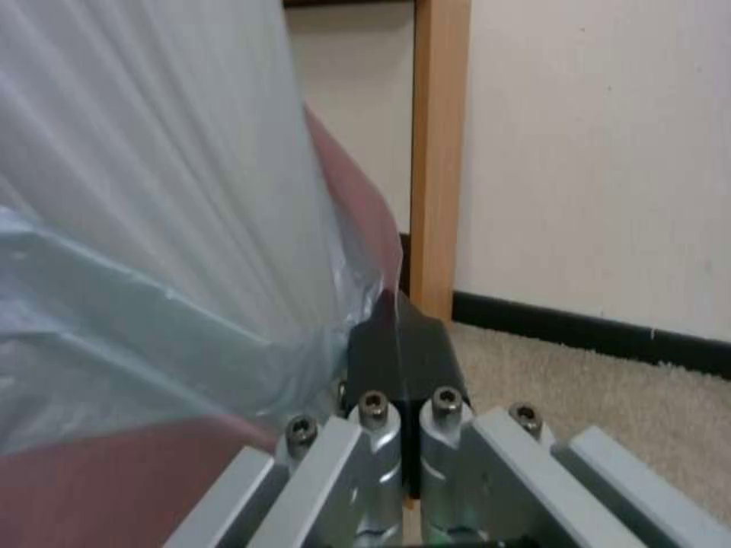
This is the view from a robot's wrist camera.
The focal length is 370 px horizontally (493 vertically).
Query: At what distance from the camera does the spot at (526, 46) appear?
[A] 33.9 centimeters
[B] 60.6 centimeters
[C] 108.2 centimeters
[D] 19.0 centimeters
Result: B
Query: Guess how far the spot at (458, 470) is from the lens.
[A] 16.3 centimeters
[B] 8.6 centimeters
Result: B
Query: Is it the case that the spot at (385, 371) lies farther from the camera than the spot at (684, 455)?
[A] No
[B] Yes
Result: A
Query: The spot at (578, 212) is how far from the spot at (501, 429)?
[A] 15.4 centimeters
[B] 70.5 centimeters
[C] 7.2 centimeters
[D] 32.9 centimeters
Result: B
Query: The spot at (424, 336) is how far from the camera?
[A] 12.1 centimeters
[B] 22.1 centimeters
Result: A
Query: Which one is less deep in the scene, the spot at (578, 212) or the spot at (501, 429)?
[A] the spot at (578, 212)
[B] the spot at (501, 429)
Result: B
